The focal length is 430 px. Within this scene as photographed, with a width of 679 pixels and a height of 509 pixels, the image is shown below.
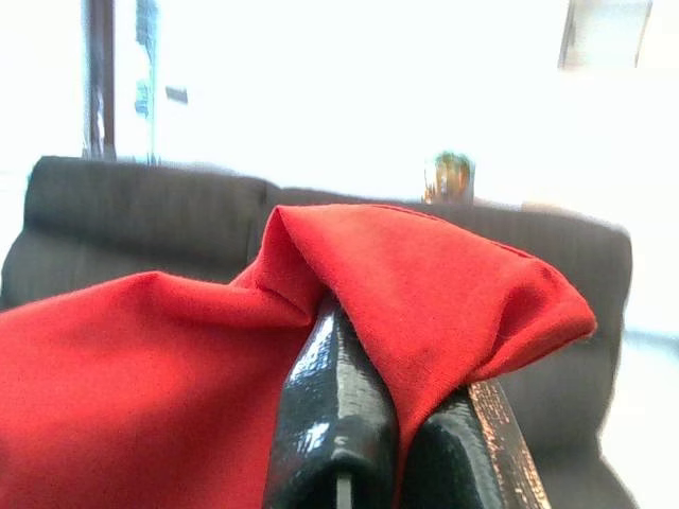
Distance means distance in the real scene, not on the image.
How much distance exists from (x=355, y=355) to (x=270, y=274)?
0.038 metres

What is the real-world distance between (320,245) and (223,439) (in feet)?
0.157

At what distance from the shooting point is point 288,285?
91 millimetres

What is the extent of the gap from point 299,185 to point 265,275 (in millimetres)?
810

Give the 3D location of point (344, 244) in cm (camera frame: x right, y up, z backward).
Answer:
(0.1, 0.1, -7.9)

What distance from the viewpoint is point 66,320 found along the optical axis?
0.100 meters

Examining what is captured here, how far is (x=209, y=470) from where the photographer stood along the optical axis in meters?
0.089

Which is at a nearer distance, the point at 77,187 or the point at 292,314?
the point at 292,314

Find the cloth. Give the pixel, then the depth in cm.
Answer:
[423, 276], 7.2 cm

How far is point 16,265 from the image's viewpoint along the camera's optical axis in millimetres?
1024

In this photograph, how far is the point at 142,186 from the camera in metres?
0.946

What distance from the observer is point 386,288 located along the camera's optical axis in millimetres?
68

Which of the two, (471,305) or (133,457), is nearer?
(471,305)

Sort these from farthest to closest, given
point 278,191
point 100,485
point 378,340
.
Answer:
point 278,191 > point 100,485 > point 378,340

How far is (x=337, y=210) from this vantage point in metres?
0.092

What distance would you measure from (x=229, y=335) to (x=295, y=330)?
1.6cm

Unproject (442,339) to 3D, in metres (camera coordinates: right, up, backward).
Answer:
(0.015, -0.013, -0.061)

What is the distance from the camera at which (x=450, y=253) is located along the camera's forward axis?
76 mm
